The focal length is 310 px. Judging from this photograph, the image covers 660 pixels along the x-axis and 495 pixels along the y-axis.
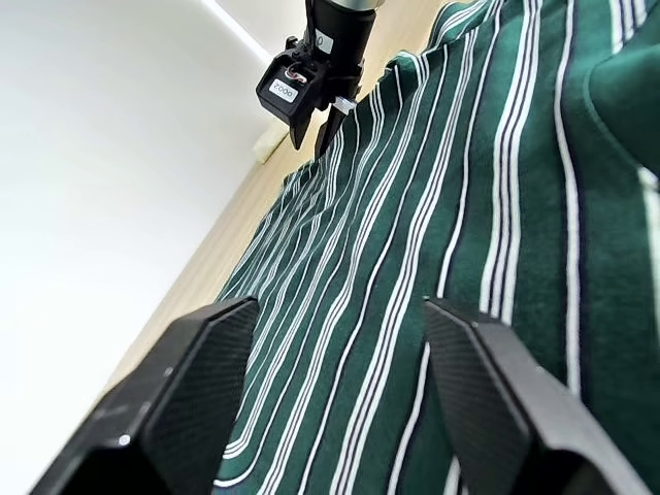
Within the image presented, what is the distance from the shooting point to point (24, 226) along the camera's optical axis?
1.740ft

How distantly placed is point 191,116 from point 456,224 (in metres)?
0.801

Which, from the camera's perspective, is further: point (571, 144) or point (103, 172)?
point (103, 172)

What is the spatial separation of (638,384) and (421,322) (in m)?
0.066

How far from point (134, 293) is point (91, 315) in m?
0.078

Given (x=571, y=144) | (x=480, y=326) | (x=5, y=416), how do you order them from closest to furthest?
(x=480, y=326), (x=571, y=144), (x=5, y=416)

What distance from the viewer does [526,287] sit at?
9.8cm

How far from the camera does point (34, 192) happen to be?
0.544 m

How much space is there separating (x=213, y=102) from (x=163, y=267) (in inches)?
17.02

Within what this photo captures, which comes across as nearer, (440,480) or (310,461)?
(440,480)

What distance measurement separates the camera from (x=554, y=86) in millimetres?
126

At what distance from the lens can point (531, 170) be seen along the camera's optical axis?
117 millimetres

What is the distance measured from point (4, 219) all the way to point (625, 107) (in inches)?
30.23

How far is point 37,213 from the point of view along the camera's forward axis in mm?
544

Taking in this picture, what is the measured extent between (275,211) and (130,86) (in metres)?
0.541

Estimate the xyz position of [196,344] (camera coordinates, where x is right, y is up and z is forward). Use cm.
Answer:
(-2.9, -1.6, 6.6)

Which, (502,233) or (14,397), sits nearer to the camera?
(502,233)

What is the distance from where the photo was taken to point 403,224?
16.5 cm

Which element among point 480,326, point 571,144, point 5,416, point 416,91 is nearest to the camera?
point 480,326

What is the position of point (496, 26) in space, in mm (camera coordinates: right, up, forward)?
(98, 147, 189)

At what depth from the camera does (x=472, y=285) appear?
0.114m

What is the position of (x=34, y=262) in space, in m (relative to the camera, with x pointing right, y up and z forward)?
(-0.518, 0.009, 0.536)

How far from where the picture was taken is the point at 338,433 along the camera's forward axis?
0.131 m
